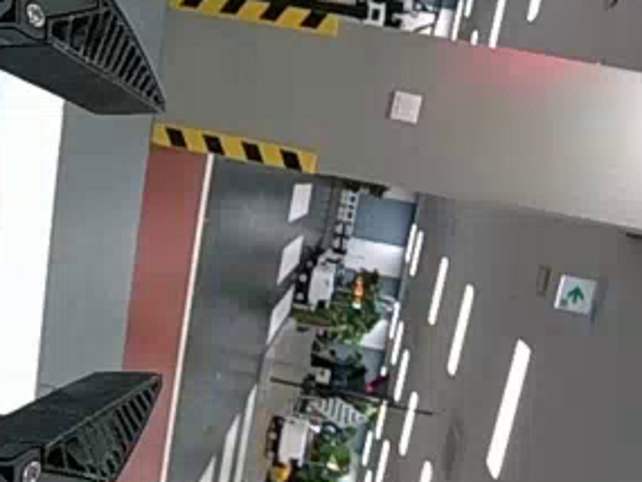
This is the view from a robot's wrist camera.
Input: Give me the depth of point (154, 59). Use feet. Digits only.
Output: 7.4
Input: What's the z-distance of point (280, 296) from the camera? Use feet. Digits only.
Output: 25.0
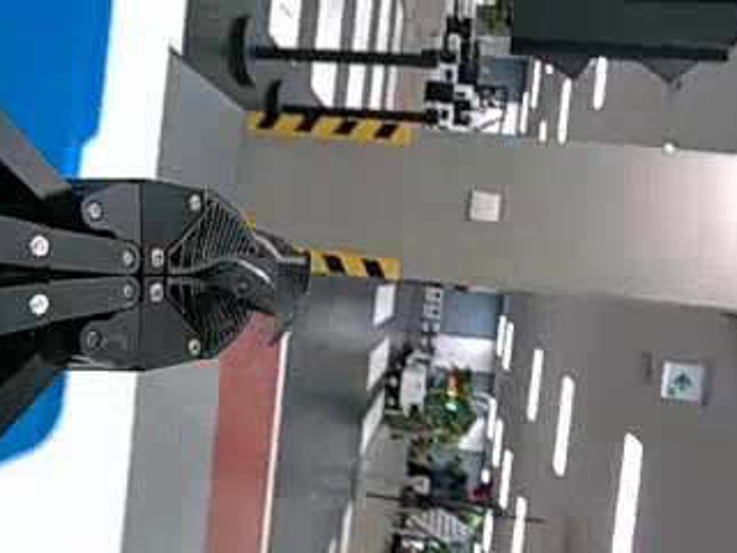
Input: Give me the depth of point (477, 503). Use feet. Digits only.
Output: 21.3
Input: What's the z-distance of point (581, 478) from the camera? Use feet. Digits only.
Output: 17.6
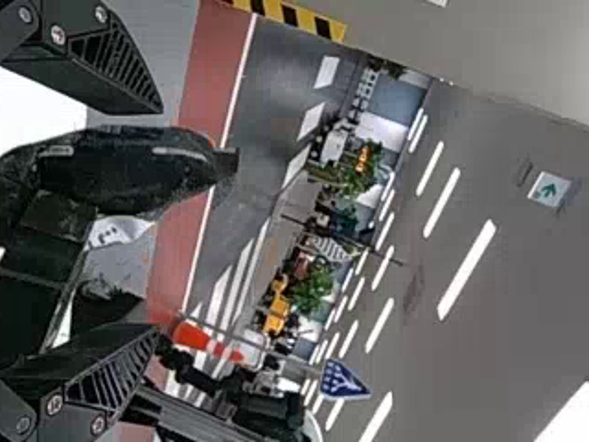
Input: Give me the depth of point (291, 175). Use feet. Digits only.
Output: 25.8
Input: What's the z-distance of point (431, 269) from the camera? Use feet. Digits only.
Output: 19.1
